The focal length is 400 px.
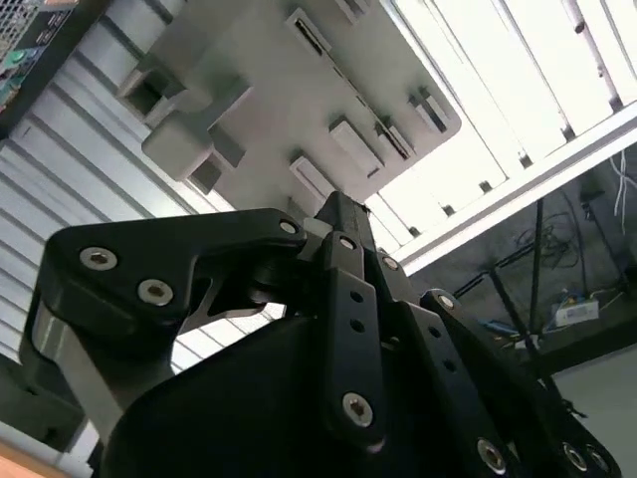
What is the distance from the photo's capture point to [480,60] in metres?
0.31

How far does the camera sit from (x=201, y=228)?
0.10 meters

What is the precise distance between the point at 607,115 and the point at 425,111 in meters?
0.16

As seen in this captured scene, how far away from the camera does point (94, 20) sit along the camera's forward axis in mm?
294

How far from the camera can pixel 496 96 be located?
32.6 centimetres

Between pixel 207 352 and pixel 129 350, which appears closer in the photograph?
pixel 129 350

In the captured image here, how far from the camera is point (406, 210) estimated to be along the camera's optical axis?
387 mm

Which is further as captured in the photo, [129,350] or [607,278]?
[607,278]

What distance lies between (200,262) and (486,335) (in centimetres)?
8.2

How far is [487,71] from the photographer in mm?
316

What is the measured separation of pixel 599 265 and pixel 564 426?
161.7 cm

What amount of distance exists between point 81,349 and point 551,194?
143.5cm

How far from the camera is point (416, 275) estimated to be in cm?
144.4

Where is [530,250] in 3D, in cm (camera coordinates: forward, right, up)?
(133.8, 73.1, -4.9)

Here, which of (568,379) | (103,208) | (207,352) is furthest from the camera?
(568,379)

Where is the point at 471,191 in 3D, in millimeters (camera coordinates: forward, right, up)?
(374, 146, 42)

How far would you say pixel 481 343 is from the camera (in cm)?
10.8

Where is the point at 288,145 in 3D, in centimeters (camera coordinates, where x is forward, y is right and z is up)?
(34.9, -2.6, 7.9)

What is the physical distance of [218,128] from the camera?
339 mm

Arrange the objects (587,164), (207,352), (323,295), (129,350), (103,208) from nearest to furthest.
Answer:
(129,350) → (323,295) → (587,164) → (103,208) → (207,352)

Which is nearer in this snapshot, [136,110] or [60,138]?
[136,110]

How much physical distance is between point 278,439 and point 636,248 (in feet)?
5.54

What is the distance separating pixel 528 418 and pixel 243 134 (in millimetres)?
308
